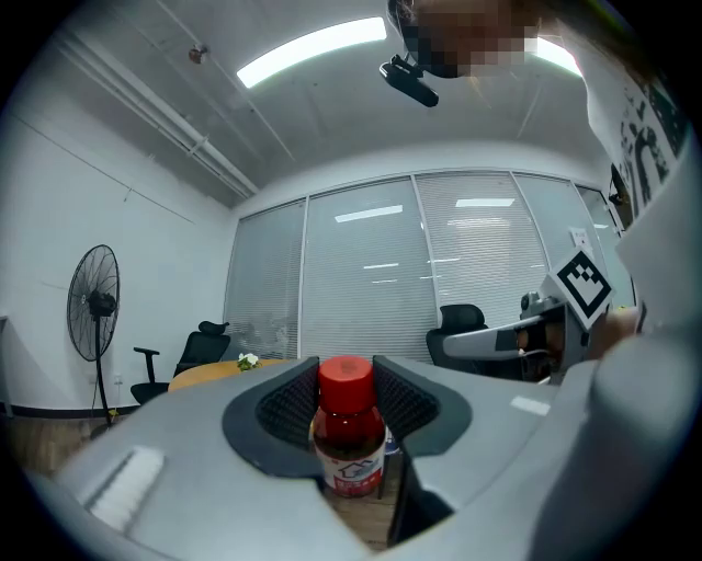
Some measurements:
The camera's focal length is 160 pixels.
am i right that the small bottle near (351, 428) is further from camera than point (359, 167)
Yes or no?
No
What's the range from the camera to point (342, 259)?
1.43 metres
What's the straight distance from the small bottle near (351, 428) over to point (211, 307)?
2.20 metres
What's the camera depth reading for point (216, 182)?
1.82 metres
How big is the depth gap between point (295, 139) and point (440, 250)?
0.74 metres
